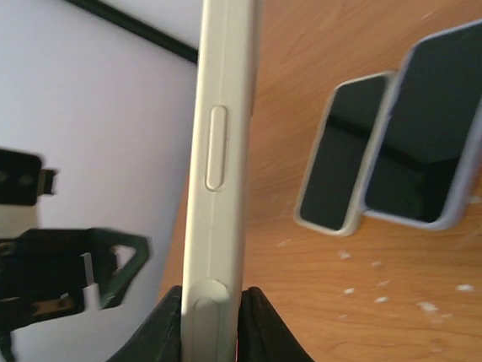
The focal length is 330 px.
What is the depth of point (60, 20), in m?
0.74
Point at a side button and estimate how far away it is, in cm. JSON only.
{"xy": [218, 113], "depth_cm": 6.9}
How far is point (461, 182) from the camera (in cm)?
20.7
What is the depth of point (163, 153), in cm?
80.1
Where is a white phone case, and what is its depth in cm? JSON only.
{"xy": [232, 9], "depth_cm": 7.0}
